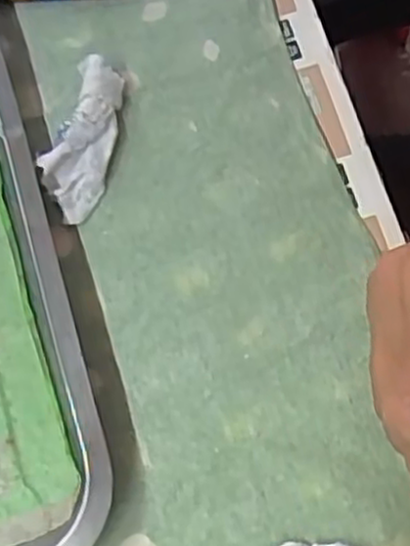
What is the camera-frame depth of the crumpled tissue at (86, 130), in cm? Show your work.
Opposite edges: (122, 74), (60, 210)
Real size across the line of sight: about 7.8 cm
Size in the image = sqrt((122 - 60)^2 + (210 - 74)^2) = 149 px
Focal length: about 760 px
Depth = focal length * real size / size in the image = 760 * 7.8 / 149 = 39.8 cm
